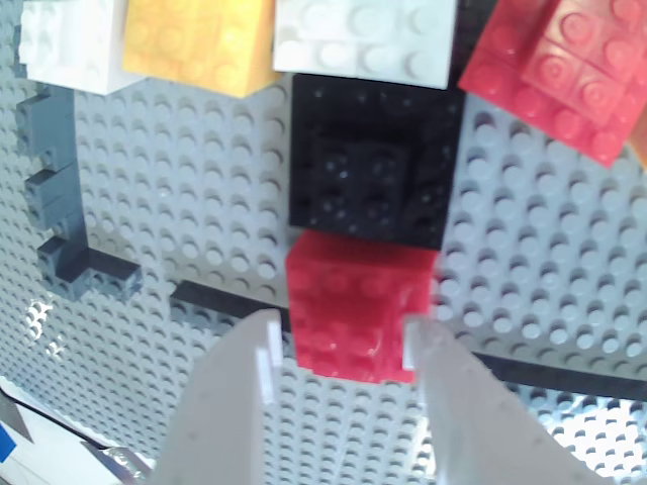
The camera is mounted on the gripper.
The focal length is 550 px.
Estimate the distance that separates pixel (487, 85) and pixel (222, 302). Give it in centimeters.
My estimate is 9.4 centimeters.

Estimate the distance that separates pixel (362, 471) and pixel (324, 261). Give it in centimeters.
My estimate is 9.8 centimeters.

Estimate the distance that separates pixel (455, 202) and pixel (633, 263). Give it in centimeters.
My estimate is 4.6 centimeters.

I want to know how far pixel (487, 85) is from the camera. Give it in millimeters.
Approximately 84 millimeters.

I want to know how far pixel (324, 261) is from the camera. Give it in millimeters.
I'd estimate 111 millimeters.

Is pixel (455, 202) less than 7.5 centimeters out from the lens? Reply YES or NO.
NO

